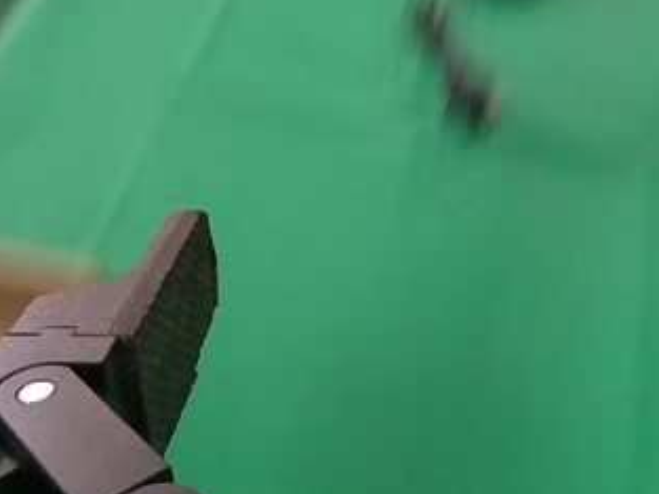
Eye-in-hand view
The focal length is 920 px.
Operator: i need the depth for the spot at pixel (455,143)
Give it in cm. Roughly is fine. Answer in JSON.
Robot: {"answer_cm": 58}
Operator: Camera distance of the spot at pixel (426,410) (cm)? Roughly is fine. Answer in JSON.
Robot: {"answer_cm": 49}
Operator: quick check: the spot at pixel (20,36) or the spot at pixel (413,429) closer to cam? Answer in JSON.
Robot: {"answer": "spot at pixel (413,429)"}
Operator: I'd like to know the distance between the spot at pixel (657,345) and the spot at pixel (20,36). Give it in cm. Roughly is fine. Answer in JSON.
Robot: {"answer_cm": 47}
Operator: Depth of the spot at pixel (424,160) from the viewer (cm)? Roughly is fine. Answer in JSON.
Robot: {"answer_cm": 58}
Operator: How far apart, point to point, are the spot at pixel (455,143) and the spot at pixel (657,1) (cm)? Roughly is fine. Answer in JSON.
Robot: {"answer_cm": 21}
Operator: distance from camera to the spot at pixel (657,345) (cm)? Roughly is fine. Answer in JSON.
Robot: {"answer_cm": 50}
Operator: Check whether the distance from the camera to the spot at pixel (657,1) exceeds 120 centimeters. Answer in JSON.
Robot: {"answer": false}
